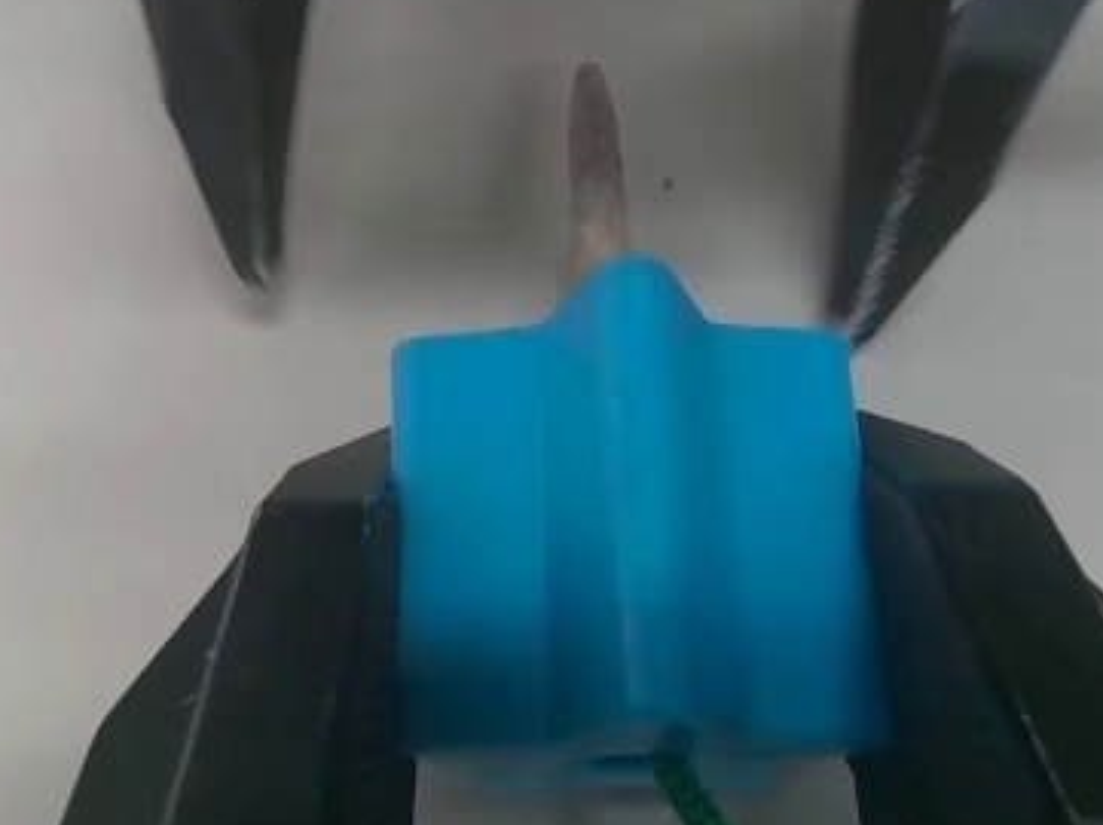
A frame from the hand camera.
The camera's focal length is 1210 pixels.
breadth of the blue block = 30 millimetres
the blue block distance from lens = 69 millimetres
